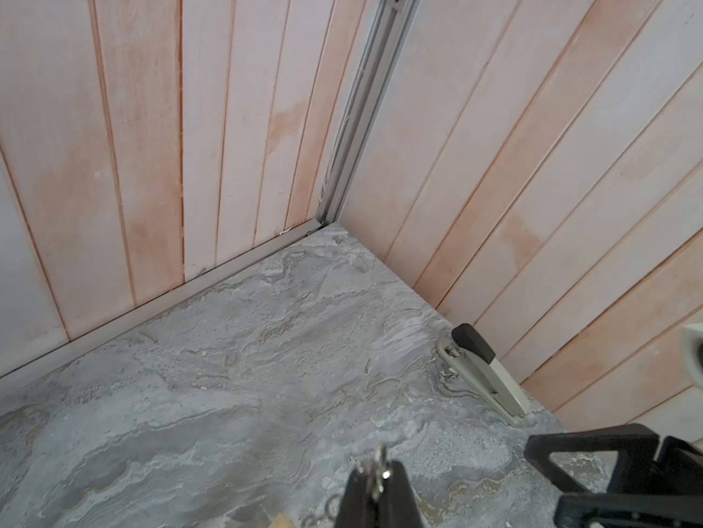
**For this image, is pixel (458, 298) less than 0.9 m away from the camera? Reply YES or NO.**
YES

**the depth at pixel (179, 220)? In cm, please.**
42.0 cm.

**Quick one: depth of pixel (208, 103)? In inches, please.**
14.4 in from the camera.

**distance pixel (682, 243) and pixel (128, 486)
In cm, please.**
About 63.2 cm.

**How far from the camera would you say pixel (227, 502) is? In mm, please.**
It's roughly 347 mm from the lens.

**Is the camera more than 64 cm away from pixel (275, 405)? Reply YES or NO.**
NO

